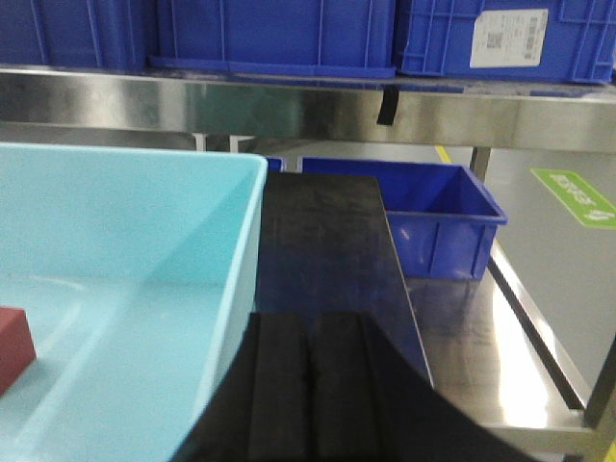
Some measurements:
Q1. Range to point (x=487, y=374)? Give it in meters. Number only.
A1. 0.870

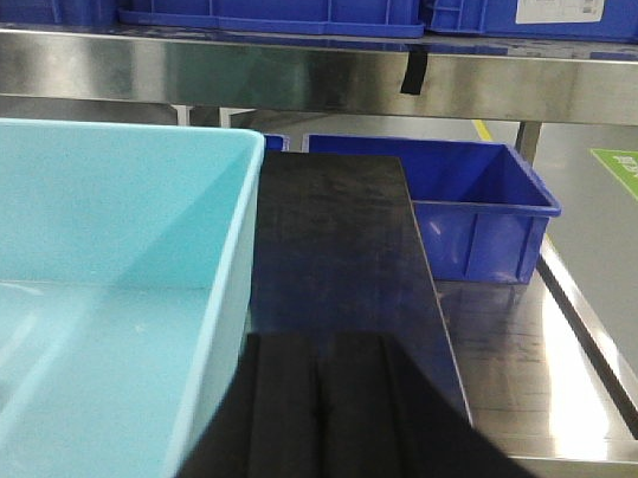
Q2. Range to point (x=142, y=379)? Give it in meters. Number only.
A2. 0.286

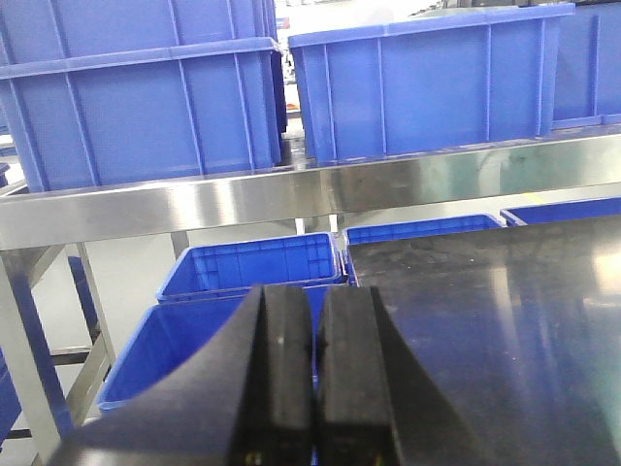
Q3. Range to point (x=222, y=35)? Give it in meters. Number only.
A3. 0.570

